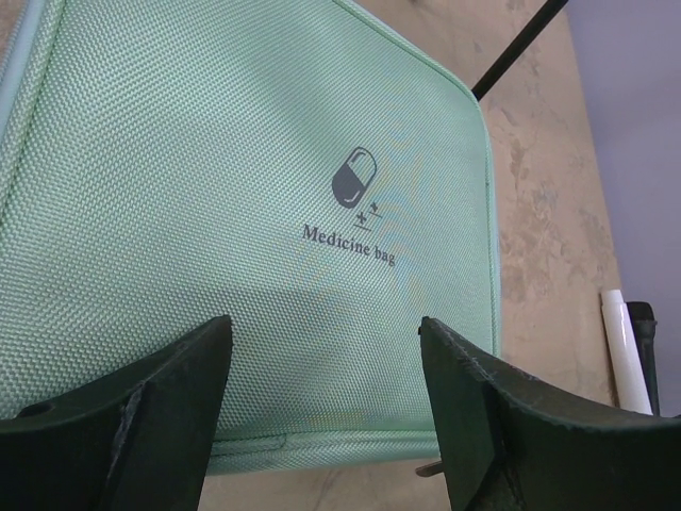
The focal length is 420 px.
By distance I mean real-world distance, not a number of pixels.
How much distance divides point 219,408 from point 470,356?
3.21 inches

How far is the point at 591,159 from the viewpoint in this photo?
688 millimetres

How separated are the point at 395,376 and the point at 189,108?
5.60 inches

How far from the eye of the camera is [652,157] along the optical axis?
2.166 ft

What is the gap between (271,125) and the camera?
171 mm

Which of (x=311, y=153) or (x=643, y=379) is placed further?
(x=643, y=379)

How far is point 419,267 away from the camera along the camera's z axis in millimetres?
216

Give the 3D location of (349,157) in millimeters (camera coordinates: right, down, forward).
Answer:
(1, -48, 197)

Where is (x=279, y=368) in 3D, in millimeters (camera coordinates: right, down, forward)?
(-26, 42, 158)

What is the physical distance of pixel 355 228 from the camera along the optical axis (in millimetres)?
190

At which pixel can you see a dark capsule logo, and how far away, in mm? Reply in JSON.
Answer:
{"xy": [355, 177], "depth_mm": 197}

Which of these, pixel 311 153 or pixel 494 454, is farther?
pixel 311 153

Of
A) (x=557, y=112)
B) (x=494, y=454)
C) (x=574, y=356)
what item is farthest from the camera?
(x=557, y=112)

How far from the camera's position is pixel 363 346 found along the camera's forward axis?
183mm

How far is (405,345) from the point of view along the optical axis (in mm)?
200

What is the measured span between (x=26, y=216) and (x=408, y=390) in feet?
0.54

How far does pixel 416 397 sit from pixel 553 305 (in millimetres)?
383

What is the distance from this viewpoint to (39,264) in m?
0.12
